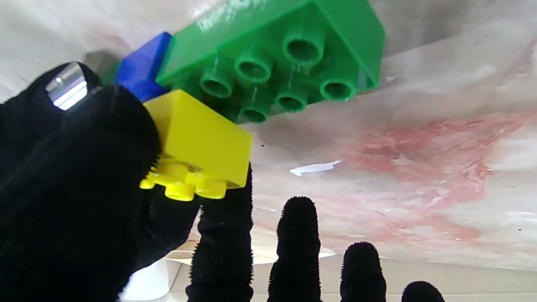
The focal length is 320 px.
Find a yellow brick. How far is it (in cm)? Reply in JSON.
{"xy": [198, 141], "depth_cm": 9.6}
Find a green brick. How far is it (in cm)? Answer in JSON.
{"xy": [277, 48], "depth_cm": 8.1}
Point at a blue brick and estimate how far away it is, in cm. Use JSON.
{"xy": [143, 69], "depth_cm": 10.6}
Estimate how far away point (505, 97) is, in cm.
10.9
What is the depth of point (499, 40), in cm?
8.8
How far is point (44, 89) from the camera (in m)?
0.116
